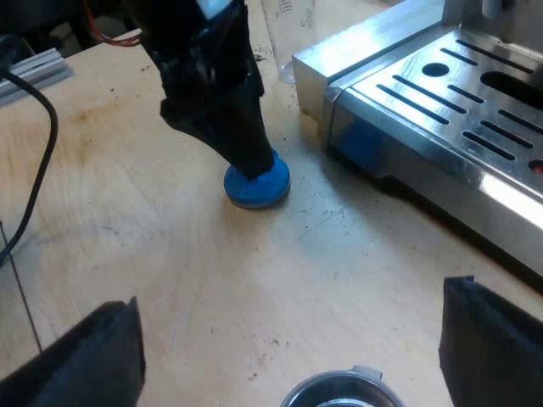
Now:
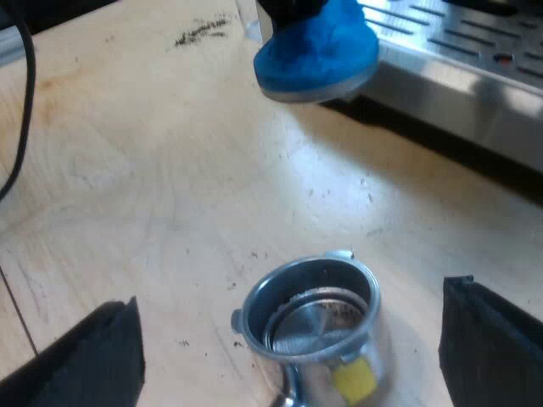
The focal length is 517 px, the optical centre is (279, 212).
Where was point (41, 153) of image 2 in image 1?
[75, 199]
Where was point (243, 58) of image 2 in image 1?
[276, 106]
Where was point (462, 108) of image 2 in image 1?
[493, 214]
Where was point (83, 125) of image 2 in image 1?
[117, 170]
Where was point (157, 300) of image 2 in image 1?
[180, 384]
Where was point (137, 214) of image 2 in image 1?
[165, 282]
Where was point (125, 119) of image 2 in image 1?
[158, 168]
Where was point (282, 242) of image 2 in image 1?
[304, 330]
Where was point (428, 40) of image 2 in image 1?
[465, 133]
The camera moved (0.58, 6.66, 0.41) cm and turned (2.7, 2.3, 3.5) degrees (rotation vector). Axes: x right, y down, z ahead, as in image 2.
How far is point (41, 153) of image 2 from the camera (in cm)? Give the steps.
In image 1: (75, 199)
Lens distortion: small
Without the rotation = (75, 199) rotated by (-2.7, -2.3, -3.5) degrees = (51, 237)
Parallax in y = 237 - 153 = 84 px
Pixels from centre = 237 - 212 = 25 px
Depth = (focal length * move down - pixels from centre * move ahead) / parallax = (517 * 6.66 - 25 * 0.41) / 84 = (3443.22 - 10.25) / 84 = 3432.97 / 84 = 40.9 cm
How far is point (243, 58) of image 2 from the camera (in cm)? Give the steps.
In image 1: (276, 106)
Lens distortion: small
Without the rotation = (276, 106) rotated by (-2.7, -2.3, -3.5) degrees = (250, 132)
Parallax in y = 132 - 58 = 74 px
Pixels from centre = 132 - 212 = -80 px
Depth = (focal length * move down - pixels from centre * move ahead) / parallax = (517 * 6.66 - (-80) * 0.41) / 74 = (3443.22 - (-32.8)) / 74 = 3476.02 / 74 = 47.0 cm
